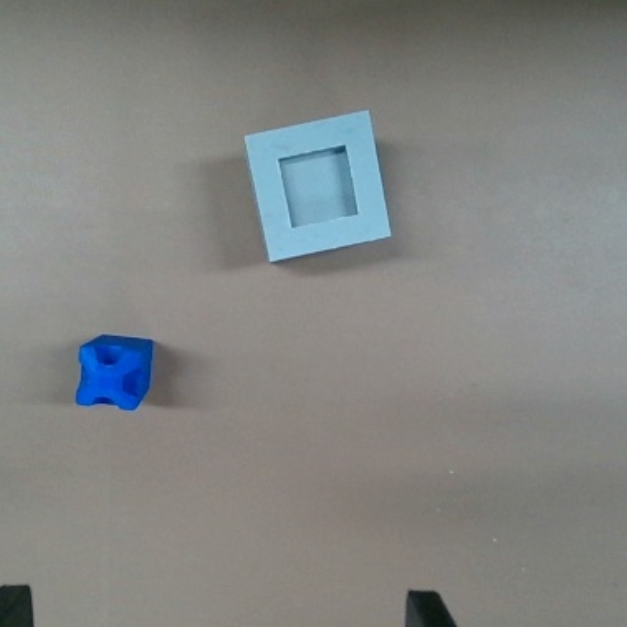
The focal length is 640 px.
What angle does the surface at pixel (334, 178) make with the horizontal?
1°
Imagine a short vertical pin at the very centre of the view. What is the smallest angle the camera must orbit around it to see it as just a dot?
7°
